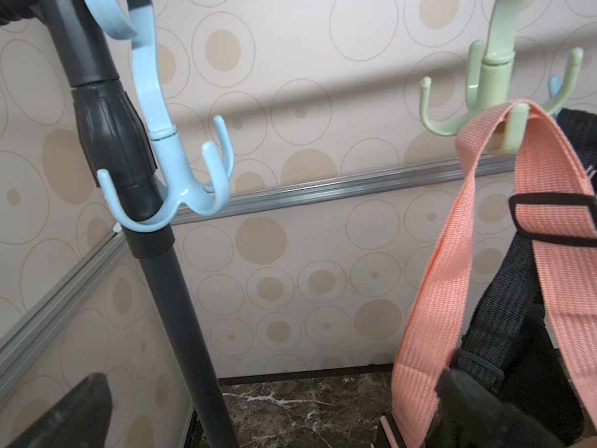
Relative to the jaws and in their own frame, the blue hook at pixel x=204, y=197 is 3.7cm to the left, 1.2cm up and 9.5cm forward.
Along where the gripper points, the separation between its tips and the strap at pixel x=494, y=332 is 10.0cm.
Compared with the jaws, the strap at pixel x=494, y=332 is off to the right.
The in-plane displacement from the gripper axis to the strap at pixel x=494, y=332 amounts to 15.1cm to the right and 8.6cm down.
